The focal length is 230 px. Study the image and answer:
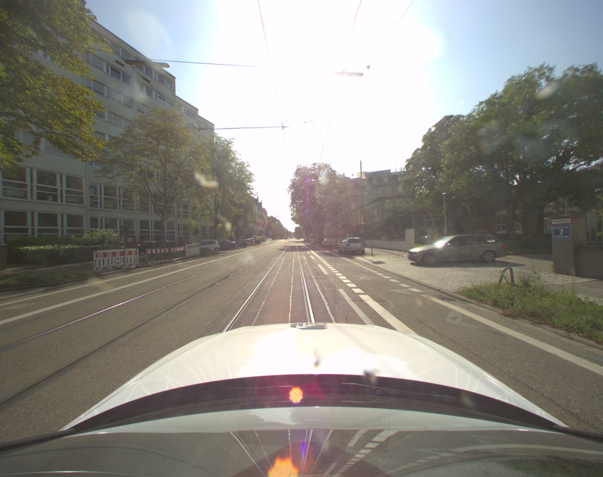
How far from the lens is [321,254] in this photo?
18776 millimetres

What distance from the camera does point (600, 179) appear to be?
16.5m

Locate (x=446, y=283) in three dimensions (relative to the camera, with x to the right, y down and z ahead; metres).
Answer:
(4.58, 1.49, 7.37)

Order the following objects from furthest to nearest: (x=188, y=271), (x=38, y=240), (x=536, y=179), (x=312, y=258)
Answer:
1. (x=38, y=240)
2. (x=536, y=179)
3. (x=312, y=258)
4. (x=188, y=271)

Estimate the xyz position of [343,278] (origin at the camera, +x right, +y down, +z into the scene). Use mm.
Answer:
(1357, 1499, 8206)

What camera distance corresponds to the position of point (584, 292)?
218 inches

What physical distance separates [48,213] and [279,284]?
26.3 meters

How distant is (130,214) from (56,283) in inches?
959

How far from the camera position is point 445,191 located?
72.1 ft

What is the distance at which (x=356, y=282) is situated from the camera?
748 centimetres

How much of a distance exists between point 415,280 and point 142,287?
915 centimetres

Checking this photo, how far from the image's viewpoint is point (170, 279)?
334 inches

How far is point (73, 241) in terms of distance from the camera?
64.8 feet

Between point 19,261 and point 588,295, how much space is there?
3291 cm

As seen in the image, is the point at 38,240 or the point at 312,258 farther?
the point at 38,240

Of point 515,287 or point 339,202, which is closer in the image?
point 515,287

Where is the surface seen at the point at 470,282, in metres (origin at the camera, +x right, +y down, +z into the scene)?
(5.01, 1.34, 6.83)

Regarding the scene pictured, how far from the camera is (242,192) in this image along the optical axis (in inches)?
1319

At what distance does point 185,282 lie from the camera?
25.5 ft

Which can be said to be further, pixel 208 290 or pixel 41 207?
pixel 41 207

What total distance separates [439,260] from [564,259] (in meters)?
4.31

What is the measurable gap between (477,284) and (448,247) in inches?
215

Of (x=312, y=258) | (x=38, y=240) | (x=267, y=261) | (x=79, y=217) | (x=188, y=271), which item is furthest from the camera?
(x=79, y=217)
